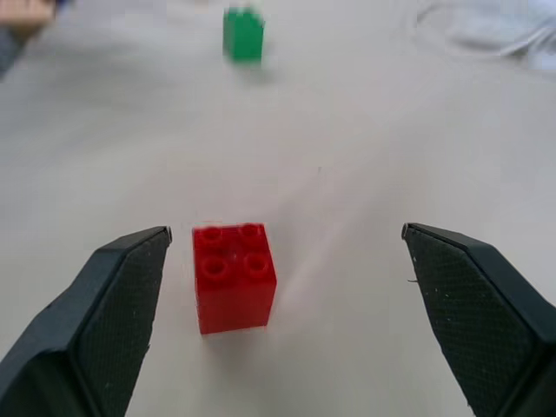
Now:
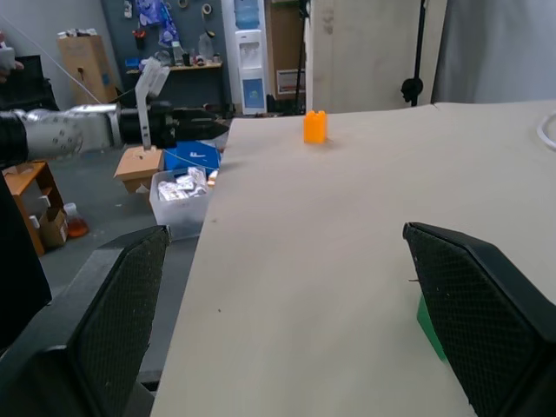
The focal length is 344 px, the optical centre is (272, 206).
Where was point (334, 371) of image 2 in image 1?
[102, 187]
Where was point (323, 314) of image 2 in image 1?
[115, 146]
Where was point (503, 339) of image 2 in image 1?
on the gripper
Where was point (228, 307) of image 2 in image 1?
[26, 134]
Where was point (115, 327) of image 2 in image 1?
on the gripper
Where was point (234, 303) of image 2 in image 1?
[33, 132]
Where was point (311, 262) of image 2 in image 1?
[126, 105]
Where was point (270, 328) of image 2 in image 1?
[59, 153]
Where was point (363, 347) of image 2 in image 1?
[138, 171]
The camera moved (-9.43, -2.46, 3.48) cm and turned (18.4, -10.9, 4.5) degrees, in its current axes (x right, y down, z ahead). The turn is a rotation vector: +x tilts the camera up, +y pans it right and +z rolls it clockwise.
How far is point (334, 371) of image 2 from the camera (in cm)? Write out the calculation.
In image 1: (102, 187)
Lens distortion: small
Without the rotation = (102, 187) rotated by (-18.4, 10.9, -4.5) degrees = (176, 308)
Disparity in x = 176 − 334 = -158 px
Pixels from centre = 176 − 272 = -96 px
Depth = (focal length × move right − pixels from centre × move ahead) ÷ disparity = (344 × (-9.43) − (-96) × 3.48) ÷ (-158) = (-3243.92 − (-334.08)) ÷ (-158) = -2909.84 ÷ (-158) = 18.4 cm
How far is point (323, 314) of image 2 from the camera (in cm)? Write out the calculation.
In image 1: (115, 146)
Lens distortion: small
Without the rotation = (115, 146) rotated by (-18.4, 10.9, -4.5) degrees = (189, 267)
Disparity in x = 189 − 323 = -134 px
Pixels from centre = 189 − 272 = -83 px
Depth = (focal length × move right − pixels from centre × move ahead) ÷ disparity = (344 × (-9.43) − (-83) × 3.48) ÷ (-134) = (-3243.92 − (-288.84)) ÷ (-134) = -2955.08 ÷ (-134) = 22.1 cm
